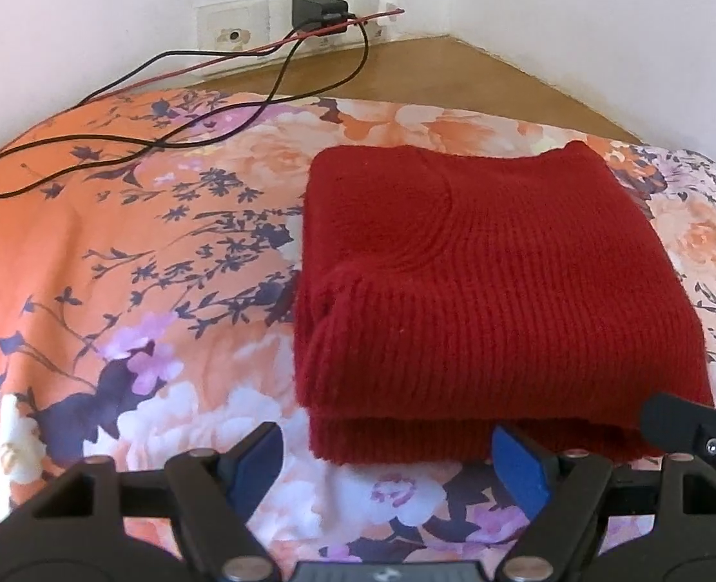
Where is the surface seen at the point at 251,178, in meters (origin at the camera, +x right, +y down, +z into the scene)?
(-0.090, -0.094, 0.390)

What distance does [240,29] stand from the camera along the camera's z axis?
0.509 m

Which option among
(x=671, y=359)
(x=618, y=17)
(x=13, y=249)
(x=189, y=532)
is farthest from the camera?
(x=618, y=17)

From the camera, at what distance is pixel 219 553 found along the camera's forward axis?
6.2 centimetres

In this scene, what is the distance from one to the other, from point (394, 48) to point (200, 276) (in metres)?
0.508

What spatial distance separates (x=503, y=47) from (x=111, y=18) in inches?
21.90

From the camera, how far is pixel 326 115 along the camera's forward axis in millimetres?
458

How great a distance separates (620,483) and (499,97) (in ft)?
1.903

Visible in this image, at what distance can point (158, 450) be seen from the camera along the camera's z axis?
226 mm

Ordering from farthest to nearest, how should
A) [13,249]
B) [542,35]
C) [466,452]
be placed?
[542,35]
[13,249]
[466,452]

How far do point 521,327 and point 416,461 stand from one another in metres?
0.085

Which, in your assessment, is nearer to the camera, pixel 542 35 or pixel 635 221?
pixel 635 221

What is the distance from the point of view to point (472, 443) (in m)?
0.218

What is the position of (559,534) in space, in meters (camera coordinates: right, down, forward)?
(0.031, 0.038, 0.064)

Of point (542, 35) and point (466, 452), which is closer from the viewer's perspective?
point (466, 452)

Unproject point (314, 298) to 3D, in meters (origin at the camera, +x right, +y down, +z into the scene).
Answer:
(-0.018, 0.003, 0.195)

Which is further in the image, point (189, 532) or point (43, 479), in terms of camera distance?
point (43, 479)

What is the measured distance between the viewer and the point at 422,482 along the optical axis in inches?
9.10

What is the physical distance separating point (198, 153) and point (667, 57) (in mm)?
559

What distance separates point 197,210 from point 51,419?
0.194 meters

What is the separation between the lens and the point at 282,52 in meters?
0.563

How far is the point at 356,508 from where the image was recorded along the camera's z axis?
21.9cm

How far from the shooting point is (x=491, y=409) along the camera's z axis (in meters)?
0.182
